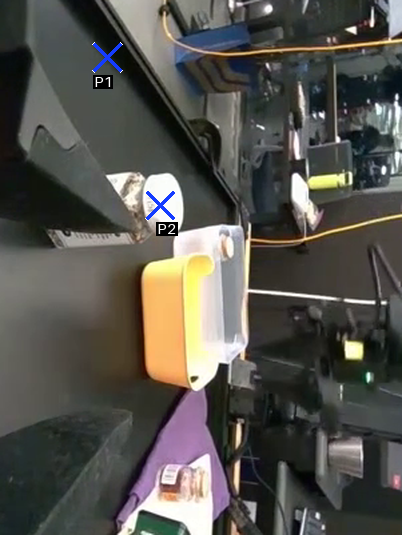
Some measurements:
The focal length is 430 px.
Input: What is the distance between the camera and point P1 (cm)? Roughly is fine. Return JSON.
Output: {"estimate_cm": 44}
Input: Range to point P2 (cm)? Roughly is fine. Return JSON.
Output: {"estimate_cm": 31}
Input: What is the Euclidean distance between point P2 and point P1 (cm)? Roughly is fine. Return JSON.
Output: {"estimate_cm": 23}
